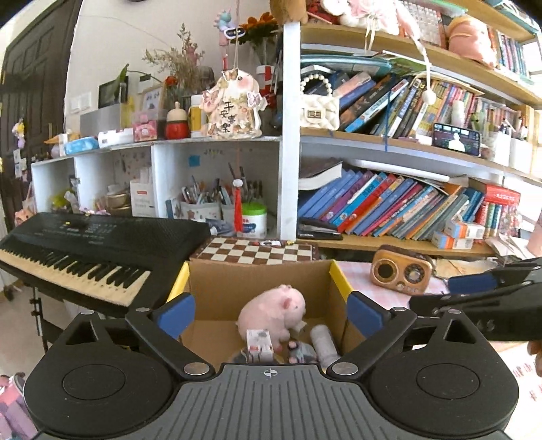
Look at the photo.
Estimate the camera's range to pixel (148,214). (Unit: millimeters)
789

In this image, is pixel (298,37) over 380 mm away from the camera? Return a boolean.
True

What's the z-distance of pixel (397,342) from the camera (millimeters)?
70

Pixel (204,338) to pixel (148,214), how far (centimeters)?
56.9

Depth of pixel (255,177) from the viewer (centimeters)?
87.4

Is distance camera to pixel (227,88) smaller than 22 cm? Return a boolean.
False

